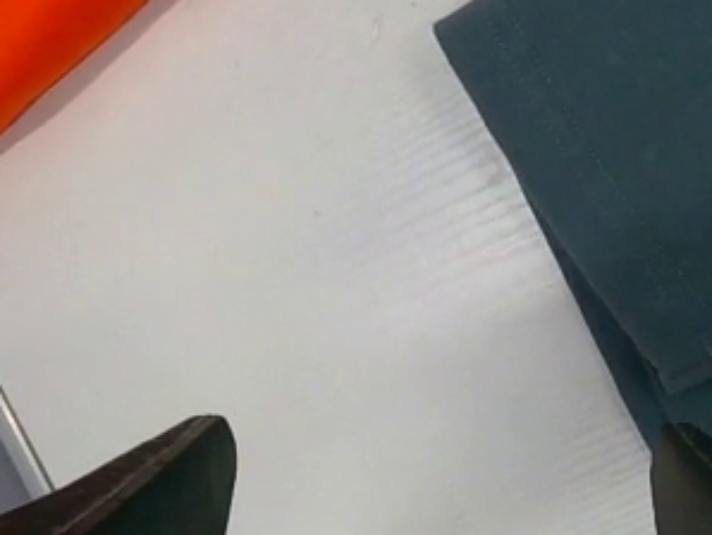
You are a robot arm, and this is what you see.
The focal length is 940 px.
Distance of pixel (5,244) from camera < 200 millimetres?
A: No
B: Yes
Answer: A
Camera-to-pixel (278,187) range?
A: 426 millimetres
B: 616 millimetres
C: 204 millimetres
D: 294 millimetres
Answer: D
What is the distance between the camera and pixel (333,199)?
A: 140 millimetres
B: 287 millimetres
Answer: B
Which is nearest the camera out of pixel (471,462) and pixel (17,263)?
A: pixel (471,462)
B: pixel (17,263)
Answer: A
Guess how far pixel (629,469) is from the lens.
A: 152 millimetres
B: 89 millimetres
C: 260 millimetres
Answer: C
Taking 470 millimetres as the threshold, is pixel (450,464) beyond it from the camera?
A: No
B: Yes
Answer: A
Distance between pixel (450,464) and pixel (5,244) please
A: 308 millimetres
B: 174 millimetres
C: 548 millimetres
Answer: B
